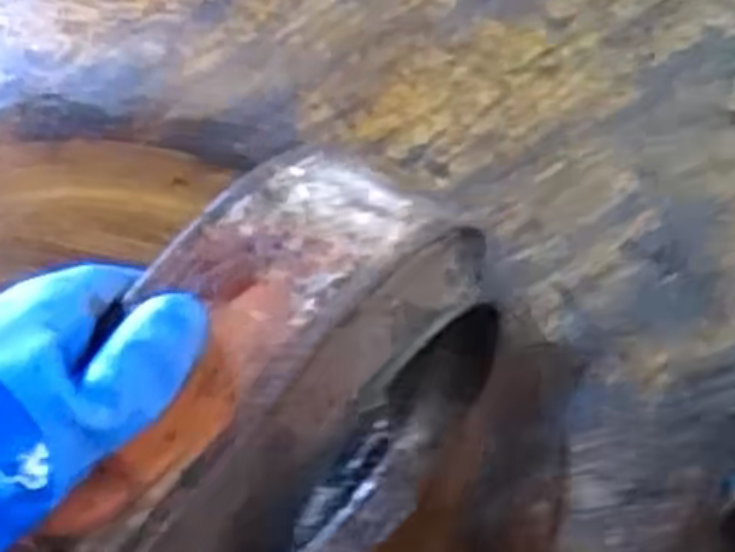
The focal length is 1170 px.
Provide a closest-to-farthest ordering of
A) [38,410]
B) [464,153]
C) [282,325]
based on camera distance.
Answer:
[38,410], [282,325], [464,153]

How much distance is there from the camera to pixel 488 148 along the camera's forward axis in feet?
2.810

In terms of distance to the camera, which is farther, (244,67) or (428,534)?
(244,67)

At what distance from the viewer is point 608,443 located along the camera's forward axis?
2.329 feet

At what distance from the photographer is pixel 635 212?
0.823 meters

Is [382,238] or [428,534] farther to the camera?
[428,534]

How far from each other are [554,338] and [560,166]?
0.154m

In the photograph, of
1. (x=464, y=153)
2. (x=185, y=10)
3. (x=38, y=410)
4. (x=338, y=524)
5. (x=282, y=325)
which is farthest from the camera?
(x=185, y=10)

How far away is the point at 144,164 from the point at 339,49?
0.185 meters

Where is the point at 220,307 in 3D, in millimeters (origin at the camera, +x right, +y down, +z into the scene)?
(-61, 13, 482)

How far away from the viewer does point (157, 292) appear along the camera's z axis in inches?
18.90

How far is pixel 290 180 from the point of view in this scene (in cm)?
52.4

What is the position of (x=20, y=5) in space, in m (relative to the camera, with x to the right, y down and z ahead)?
(-0.276, -0.214, 0.943)

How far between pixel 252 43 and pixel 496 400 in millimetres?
363

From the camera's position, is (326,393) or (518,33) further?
(518,33)

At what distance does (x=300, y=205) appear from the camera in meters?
0.516

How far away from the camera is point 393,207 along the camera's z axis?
526 mm

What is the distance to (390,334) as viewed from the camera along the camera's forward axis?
502mm

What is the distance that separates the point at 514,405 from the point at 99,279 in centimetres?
32.0

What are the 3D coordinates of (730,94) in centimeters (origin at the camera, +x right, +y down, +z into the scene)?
(27.2, -13.5, 89.0)

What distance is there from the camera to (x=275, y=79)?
35.23 inches

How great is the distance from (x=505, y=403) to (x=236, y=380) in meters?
0.298

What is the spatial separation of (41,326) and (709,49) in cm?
64.0
